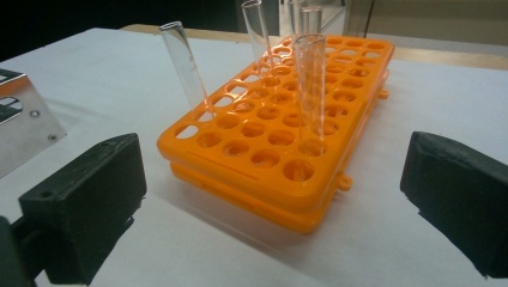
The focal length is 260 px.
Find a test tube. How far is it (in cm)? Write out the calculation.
Pixel: (174, 34)
Edge pixels: (169, 22), (198, 104)
Span in pixels = √((198 - 169)² + (104 - 22)²) = 87 px
Actual span ≈ 5.8 cm
Distance from the camera = focal length × actual span / span in pixels = 260 × 5.8 / 87 = 17.3 cm
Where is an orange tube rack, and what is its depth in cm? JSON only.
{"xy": [228, 146], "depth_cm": 17.8}
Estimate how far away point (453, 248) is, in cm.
15.9
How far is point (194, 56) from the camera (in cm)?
43.0
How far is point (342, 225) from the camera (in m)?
0.177
